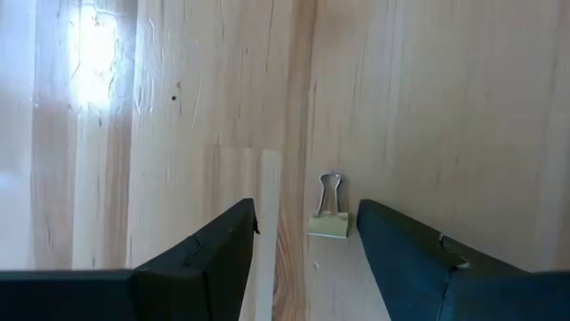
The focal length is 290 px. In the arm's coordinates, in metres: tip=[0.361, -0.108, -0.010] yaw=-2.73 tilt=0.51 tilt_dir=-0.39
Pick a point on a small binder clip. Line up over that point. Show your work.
Small binder clip: at (327, 226)
Going straight down, the gripper lands at: (318, 210)
Offset right in the picture ≈ 0.003 m
Offset up in the picture ≈ -0.005 m
Picture right, in the arm's axes = (cos(yaw), sin(yaw)) = (cos(-2.73), sin(-2.73)) = (-0.916, -0.400)
Picture up, in the arm's axes = (-sin(yaw), cos(yaw)) = (0.400, -0.916)
Move = offset right × picture right + offset up × picture up = 0.003 × (-0.916, -0.400) + (-0.005) × (0.400, -0.916) = (-0.005, 0.003) m
New position = tip + move = (0.361, -0.108) + (-0.005, 0.003) = (0.356, -0.105) m
Length of the move = √((-0.005)² + 0.003²) = 0.006 m
Lined up before the move (within 0.02 m)? 0.006 < 0.02, so yes
